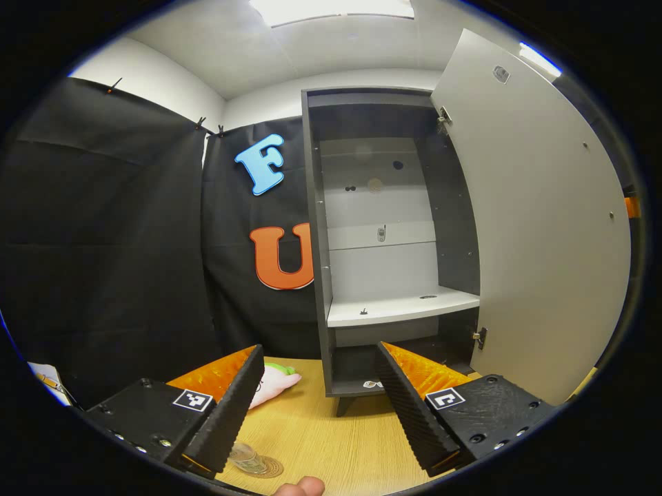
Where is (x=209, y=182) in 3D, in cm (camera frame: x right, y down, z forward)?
(-59.1, -36.6, 92.4)

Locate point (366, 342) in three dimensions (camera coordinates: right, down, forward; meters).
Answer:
(0.114, 0.336, 0.632)

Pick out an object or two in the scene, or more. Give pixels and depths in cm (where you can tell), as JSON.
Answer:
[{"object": "coaster", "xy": [271, 470]}, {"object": "cabinet", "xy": [391, 227], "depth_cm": 67.0}]

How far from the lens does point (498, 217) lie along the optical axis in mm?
324

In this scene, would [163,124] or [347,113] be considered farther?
[163,124]

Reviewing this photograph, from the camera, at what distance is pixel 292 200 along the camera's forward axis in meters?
0.903

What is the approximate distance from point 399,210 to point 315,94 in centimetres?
46.6

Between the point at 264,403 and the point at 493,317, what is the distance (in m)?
0.651

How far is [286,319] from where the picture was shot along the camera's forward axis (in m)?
0.863

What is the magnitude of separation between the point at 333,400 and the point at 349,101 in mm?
917

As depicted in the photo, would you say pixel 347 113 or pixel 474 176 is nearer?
pixel 474 176

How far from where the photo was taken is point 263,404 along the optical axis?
46.9 cm

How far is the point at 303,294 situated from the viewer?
85.8 cm

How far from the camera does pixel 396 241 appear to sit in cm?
66.9

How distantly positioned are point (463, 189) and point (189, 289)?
1.044 m

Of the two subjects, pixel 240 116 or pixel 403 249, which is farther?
pixel 240 116

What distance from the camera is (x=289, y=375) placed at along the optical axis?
0.526m

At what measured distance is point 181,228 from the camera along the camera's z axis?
31.25 inches
